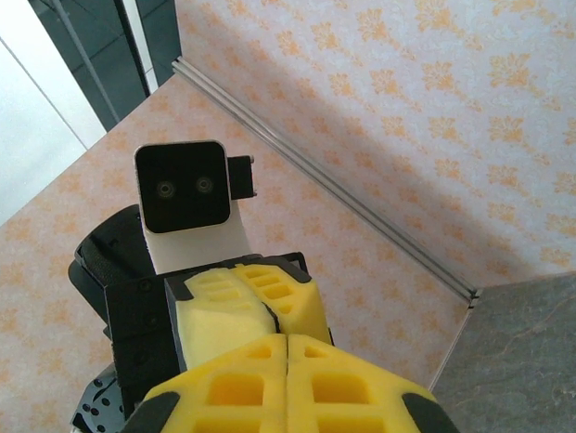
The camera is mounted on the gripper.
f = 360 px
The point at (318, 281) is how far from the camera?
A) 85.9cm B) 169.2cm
A
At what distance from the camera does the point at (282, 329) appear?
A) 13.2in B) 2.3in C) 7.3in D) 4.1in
D
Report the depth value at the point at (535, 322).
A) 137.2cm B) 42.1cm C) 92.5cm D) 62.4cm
D
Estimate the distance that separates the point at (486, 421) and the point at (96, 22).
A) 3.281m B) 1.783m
A
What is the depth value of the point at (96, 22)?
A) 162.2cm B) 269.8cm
B
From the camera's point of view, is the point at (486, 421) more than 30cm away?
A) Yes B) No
A
